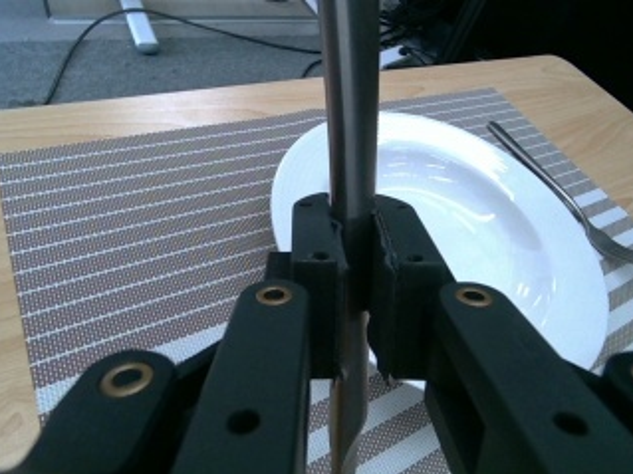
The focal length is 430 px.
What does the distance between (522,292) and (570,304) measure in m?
0.027

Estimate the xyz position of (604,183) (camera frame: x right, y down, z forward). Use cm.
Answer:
(26.5, -4.9, 39.1)

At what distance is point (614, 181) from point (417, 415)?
324 mm

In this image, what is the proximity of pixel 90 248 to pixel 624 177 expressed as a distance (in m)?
0.455

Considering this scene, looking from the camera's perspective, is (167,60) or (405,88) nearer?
(405,88)

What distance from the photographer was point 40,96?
1203mm

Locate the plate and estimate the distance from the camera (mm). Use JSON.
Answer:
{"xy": [485, 217], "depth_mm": 306}

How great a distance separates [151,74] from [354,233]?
1469 millimetres

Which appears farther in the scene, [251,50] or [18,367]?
[251,50]

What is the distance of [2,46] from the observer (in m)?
1.286

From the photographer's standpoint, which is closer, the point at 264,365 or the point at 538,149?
the point at 264,365

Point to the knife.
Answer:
[352,98]

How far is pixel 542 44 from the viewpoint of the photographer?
1269 mm

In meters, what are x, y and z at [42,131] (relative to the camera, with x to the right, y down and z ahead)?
(-0.176, -0.068, 0.277)

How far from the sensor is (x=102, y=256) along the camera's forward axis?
0.764 ft

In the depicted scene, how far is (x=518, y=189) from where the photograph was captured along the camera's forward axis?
305 millimetres

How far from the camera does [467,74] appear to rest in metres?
0.460

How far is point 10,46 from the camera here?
129.3 cm

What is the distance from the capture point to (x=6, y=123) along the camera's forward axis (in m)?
0.274
